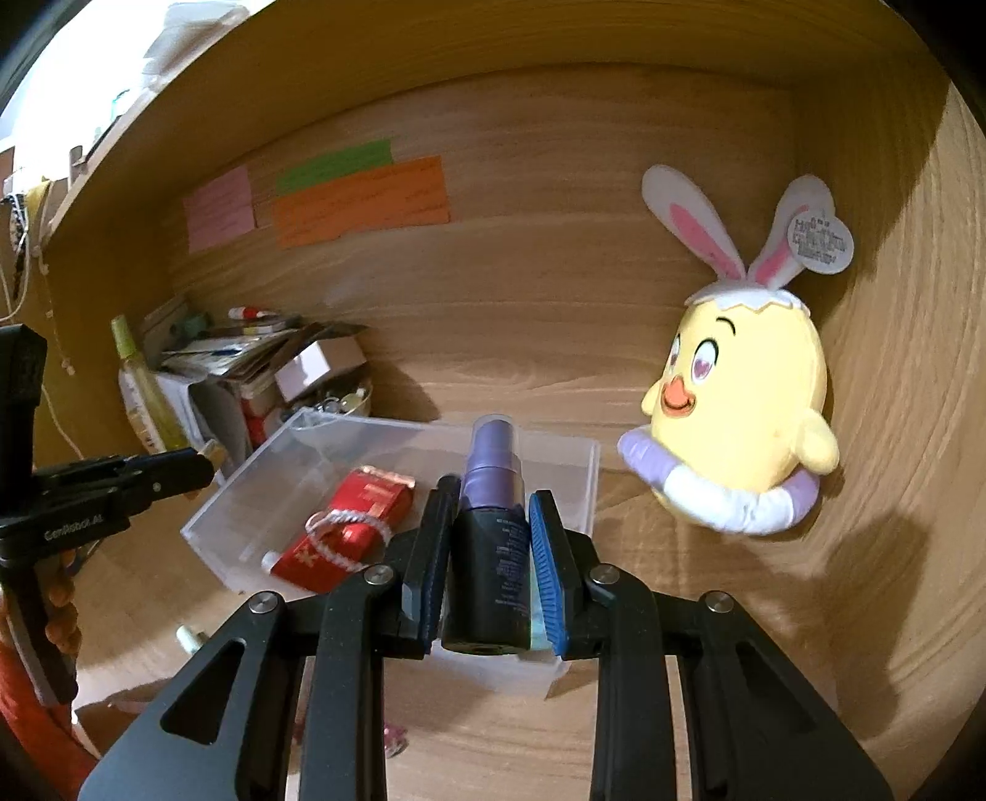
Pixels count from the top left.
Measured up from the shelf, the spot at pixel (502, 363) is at 6.8 cm.
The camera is 23.4 cm above the shelf.
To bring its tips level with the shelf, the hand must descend 13.4 cm.
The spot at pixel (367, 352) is 8.2 cm above the shelf.
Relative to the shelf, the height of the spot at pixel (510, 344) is 8.8 cm.
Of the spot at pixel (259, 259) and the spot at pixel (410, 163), the spot at pixel (410, 163) is higher.
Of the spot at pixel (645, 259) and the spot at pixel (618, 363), the spot at pixel (618, 363) is lower.
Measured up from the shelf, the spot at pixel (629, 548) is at 0.0 cm.
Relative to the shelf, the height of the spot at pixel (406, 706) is 0.0 cm.
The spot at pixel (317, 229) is 22.8 cm above the shelf.
